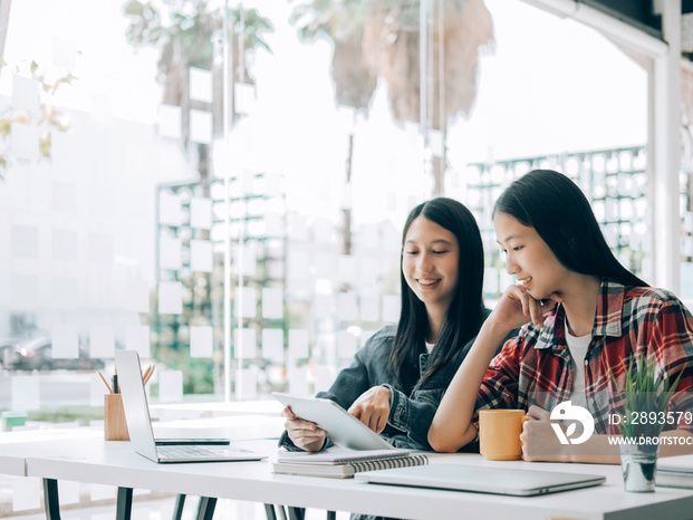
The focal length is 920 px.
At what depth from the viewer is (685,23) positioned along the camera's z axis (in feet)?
21.3

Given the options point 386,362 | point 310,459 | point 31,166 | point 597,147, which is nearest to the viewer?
point 310,459

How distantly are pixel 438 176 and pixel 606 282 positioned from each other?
3285 millimetres

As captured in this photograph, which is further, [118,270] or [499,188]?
[499,188]

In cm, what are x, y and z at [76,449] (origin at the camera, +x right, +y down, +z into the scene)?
(-53, 37, 179)

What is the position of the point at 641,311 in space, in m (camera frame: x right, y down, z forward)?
(0.52, 0.09, 1.60)

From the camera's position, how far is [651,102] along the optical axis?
21.1 ft

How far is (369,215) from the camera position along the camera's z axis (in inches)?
178

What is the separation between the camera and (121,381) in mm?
1691

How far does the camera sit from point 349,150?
14.5ft

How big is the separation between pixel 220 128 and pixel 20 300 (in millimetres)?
1146

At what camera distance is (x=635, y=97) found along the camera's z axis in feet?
20.7

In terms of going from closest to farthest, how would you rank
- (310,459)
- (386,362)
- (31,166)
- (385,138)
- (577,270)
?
(310,459) → (577,270) → (386,362) → (31,166) → (385,138)

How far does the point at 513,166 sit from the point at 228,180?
2142 millimetres

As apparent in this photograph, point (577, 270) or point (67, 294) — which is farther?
point (67, 294)

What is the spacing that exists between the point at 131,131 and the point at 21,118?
1.57ft

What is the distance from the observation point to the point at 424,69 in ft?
16.0

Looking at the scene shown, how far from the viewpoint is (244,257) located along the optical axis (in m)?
3.86

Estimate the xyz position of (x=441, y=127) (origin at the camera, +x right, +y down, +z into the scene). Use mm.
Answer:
(515, -717, 4962)

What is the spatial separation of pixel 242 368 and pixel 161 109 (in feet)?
3.64

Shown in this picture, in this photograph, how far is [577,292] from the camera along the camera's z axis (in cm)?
169

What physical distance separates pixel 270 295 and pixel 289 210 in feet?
1.28

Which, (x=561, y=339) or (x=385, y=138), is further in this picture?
(x=385, y=138)
